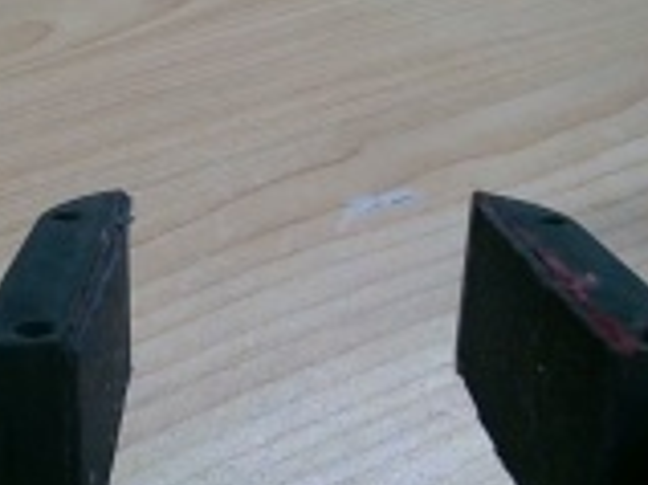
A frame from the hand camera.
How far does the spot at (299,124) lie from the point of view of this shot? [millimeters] The spot at (299,124) sits about 240 millimeters away.
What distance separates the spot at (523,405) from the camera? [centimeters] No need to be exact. 9 centimeters.
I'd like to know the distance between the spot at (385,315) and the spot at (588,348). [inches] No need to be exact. Somewhere around 5 inches.
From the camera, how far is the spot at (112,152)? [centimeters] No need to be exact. It's roughly 22 centimeters from the lens.
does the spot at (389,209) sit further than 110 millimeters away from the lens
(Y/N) Y.
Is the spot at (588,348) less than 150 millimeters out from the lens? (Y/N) Y.
